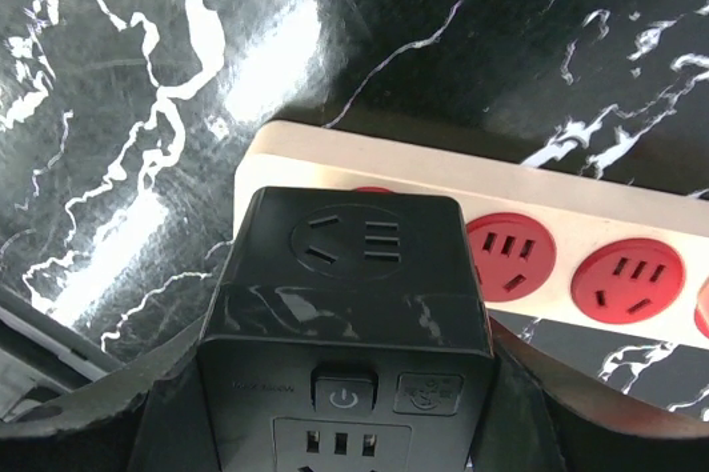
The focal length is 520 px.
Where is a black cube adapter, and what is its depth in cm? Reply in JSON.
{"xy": [348, 366], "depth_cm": 10.1}
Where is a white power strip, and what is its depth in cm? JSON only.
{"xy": [588, 214], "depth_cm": 16.8}
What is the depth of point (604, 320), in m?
0.187
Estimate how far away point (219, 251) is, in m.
0.228
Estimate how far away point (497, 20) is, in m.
0.163
